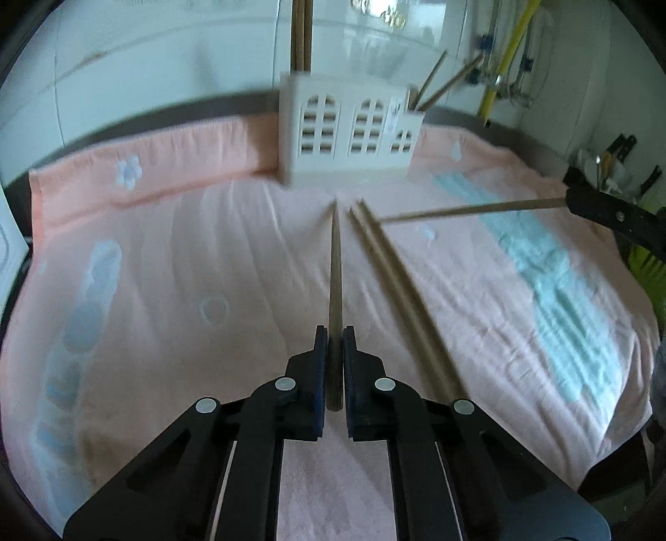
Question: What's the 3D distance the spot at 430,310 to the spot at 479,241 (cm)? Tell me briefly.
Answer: Estimated: 14.4 centimeters.

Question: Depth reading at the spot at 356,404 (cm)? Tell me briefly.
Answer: 7.2 centimeters or so.

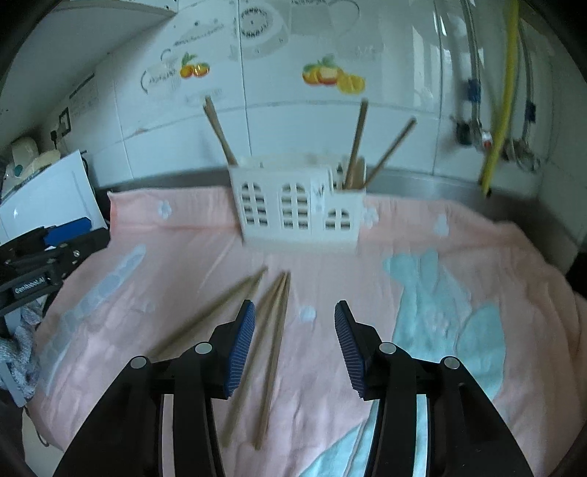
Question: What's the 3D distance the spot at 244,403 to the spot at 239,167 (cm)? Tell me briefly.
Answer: Estimated: 28.5 centimeters.

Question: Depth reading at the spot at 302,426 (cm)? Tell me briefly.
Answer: 16.0 centimeters or so.

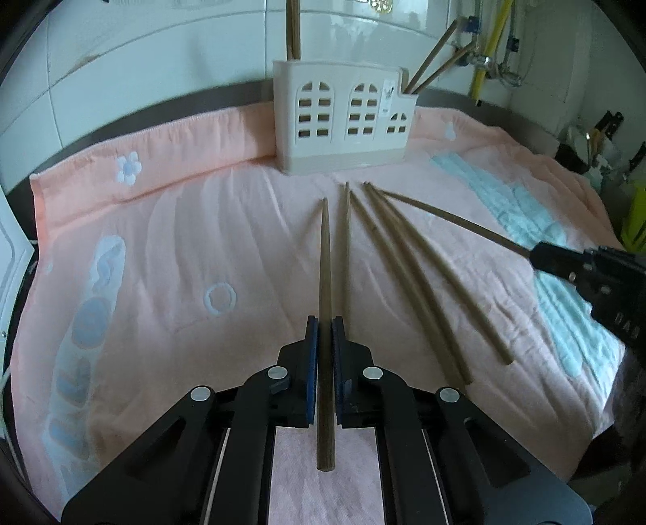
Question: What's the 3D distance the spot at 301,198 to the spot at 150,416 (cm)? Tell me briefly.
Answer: Estimated: 24.2 centimeters.

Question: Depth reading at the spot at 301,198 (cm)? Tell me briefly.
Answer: 25.9 centimeters or so.

